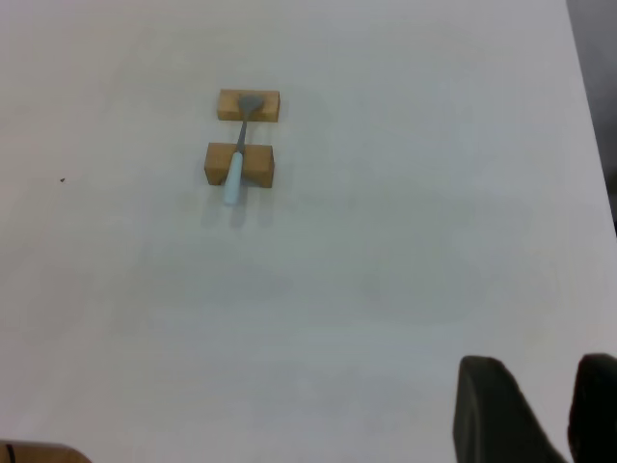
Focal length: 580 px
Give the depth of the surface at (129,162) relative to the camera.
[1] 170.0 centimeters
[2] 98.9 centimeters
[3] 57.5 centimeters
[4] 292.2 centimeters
3
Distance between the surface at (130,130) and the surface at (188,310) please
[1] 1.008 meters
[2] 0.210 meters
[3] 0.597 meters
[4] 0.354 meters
2
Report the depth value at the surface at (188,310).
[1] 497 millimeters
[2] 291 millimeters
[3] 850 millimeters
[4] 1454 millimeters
1
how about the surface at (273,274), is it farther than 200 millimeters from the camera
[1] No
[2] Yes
2
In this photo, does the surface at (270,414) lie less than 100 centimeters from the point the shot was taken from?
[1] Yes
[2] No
1
